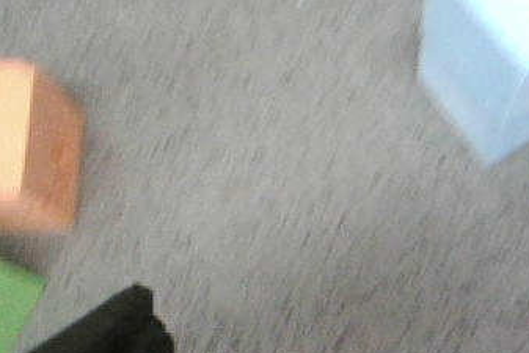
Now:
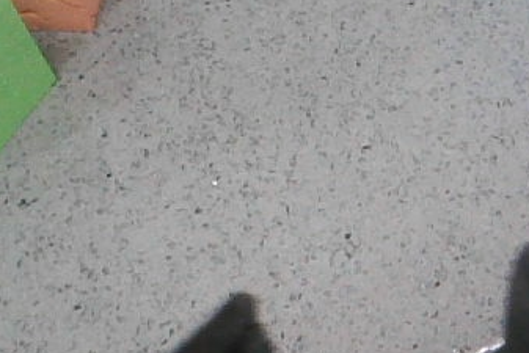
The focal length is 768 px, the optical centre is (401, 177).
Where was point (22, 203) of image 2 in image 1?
out of view
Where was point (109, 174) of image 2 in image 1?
out of view
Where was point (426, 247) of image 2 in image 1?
out of view
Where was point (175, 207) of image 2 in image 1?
out of view
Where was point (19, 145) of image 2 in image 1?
out of view
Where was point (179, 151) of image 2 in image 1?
out of view
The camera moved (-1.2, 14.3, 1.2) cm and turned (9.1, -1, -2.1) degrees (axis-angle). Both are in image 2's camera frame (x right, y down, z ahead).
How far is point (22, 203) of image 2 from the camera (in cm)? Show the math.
Same point in image 1: out of view, so can't triangulate
Estimated depth ≈ 30.5 cm
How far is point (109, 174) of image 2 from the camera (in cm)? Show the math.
Same point in image 1: out of view, so can't triangulate
Estimated depth ≈ 31.3 cm
